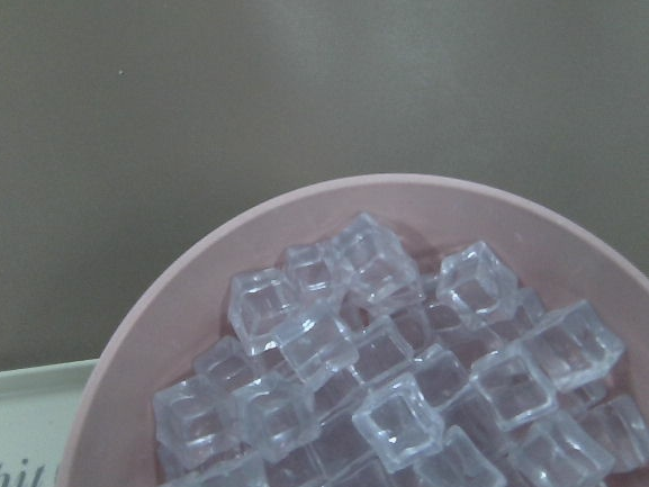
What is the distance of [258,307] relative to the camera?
191mm

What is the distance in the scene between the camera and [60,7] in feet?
1.028

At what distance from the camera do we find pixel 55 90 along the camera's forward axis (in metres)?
0.294

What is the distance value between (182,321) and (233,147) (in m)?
0.137

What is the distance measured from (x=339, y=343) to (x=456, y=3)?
244mm

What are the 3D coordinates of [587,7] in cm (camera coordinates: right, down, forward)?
(16.7, -15.0, 33.5)

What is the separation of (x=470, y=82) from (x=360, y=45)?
69mm

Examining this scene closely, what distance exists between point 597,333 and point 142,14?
0.297 meters

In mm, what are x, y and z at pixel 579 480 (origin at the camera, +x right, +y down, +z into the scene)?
(86, 80, 177)

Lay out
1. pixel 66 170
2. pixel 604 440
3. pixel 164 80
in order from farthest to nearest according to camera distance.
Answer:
pixel 164 80
pixel 66 170
pixel 604 440

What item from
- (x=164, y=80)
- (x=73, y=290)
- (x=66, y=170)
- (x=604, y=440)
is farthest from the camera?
(x=164, y=80)

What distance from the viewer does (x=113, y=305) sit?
256 millimetres

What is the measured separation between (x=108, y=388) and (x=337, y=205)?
93 mm

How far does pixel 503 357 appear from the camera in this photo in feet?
0.639

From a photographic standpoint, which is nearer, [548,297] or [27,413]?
[548,297]

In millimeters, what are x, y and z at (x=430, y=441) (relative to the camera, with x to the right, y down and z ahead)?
(37, 69, 184)

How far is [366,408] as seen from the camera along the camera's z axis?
0.188 m

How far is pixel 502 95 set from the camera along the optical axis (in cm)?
30.9

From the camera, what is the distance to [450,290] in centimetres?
20.0

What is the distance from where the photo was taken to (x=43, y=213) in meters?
0.270

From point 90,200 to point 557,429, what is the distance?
240 mm

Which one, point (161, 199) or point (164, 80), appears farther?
point (164, 80)

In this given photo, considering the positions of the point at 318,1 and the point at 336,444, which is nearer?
the point at 336,444
